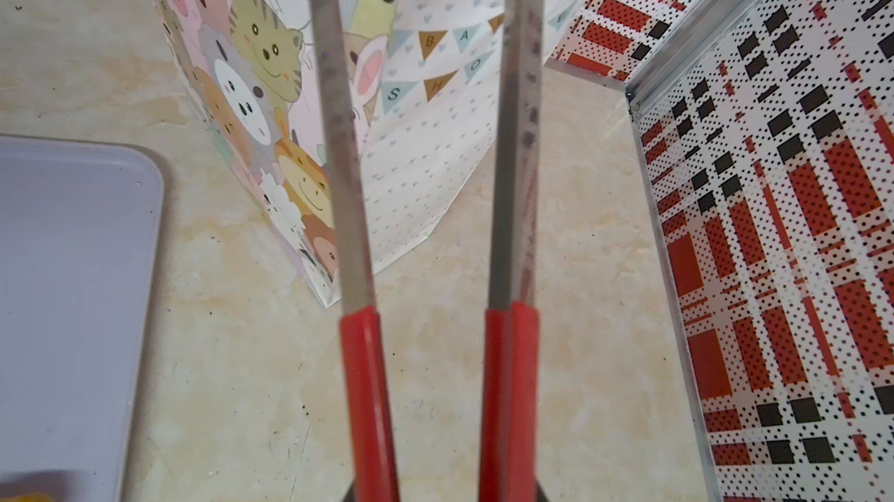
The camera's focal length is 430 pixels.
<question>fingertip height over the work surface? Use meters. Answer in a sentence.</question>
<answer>The tips are 0.238 metres up.</answer>
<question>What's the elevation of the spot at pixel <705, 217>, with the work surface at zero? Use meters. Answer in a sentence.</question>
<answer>Its height is 0.015 metres.</answer>
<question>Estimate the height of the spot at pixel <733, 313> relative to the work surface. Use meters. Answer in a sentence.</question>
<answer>Its height is 0.018 metres.</answer>
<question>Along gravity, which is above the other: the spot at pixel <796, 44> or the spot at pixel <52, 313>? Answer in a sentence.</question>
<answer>The spot at pixel <796, 44> is higher.</answer>
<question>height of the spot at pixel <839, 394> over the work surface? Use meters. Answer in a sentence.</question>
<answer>Its height is 0.088 metres.</answer>
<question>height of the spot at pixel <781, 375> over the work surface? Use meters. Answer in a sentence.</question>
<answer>Its height is 0.046 metres.</answer>
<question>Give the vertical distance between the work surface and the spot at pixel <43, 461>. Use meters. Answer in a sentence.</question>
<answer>It's 0.000 metres up.</answer>
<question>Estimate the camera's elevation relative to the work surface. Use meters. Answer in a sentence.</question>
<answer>It's 0.340 metres up.</answer>
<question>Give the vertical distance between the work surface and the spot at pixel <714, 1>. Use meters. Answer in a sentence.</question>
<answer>It's 0.123 metres up.</answer>
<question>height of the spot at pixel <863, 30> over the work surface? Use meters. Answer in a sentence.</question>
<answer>It's 0.209 metres up.</answer>
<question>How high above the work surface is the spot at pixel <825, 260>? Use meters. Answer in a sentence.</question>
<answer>Its height is 0.115 metres.</answer>
